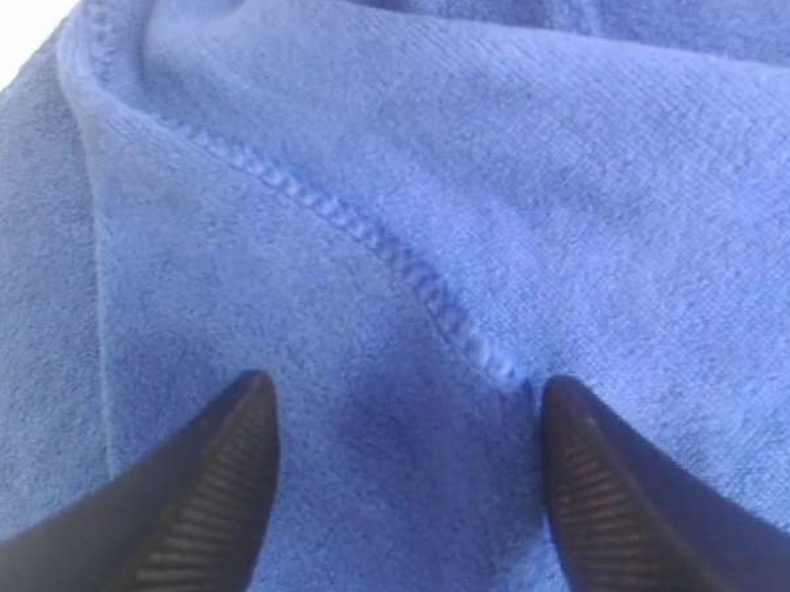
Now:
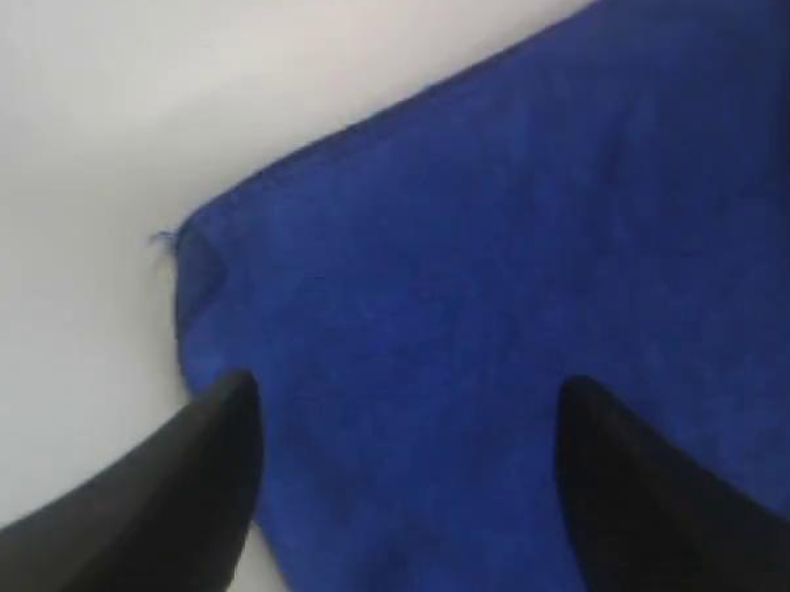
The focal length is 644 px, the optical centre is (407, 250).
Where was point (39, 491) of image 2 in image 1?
out of view
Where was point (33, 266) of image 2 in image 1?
out of view
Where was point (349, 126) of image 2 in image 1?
out of view
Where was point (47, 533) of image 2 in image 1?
on the gripper
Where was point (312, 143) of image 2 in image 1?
out of view
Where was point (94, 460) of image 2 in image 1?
out of view
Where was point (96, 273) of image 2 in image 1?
out of view
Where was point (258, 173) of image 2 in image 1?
out of view
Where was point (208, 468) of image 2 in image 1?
on the gripper
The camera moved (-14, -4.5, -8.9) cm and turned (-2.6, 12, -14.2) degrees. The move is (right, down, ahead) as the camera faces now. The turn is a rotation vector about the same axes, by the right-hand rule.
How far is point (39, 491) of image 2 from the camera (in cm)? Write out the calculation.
In image 1: out of view, so can't triangulate
Depth by eye ≈ 24.5 cm
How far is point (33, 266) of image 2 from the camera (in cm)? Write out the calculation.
In image 1: out of view, so can't triangulate
Depth by eye ≈ 24.9 cm
